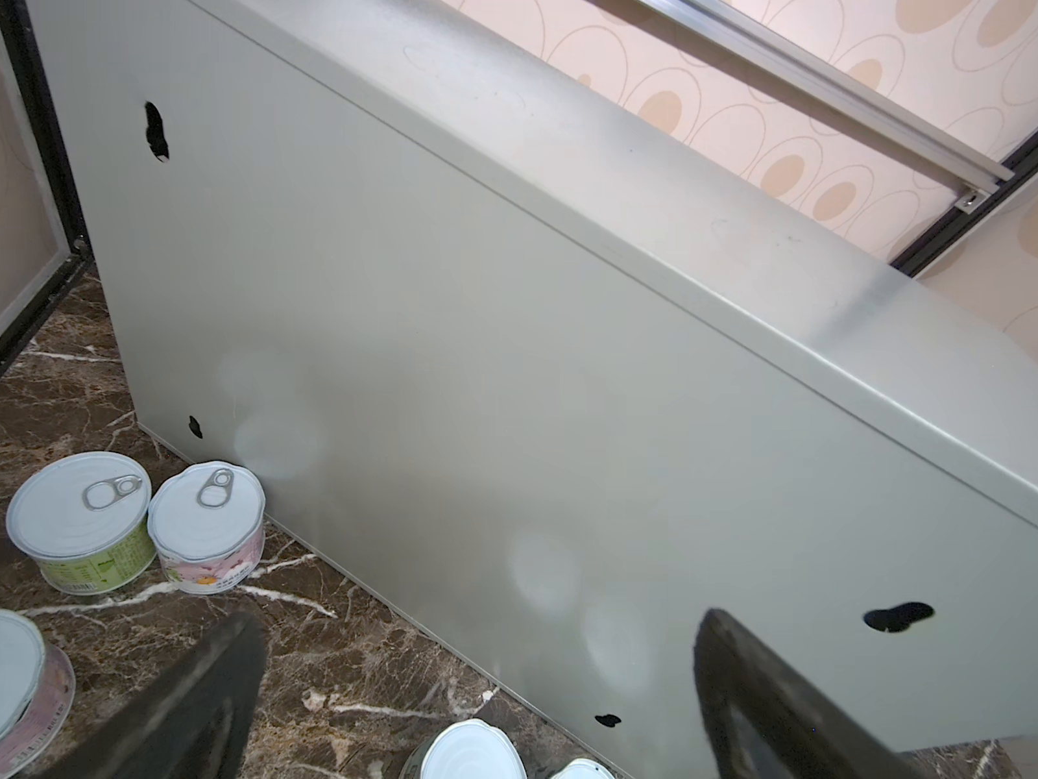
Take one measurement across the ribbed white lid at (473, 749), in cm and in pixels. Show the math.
Real size ≈ 5.8 cm
Edge pixels: (429, 749), (514, 749)
Apparent size = 514 - 429 = 85 px
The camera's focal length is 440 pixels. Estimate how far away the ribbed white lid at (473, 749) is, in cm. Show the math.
Distance = focal length * real size / apparent size = 440 * 5.8 / 85 = 30.0 cm
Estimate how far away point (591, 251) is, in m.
0.151
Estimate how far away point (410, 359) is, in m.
0.213
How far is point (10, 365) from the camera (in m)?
0.397
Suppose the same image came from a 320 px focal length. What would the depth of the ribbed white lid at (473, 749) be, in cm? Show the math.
Distance = focal length * real size / apparent size = 320 * 5.8 / 85 = 21.8 cm
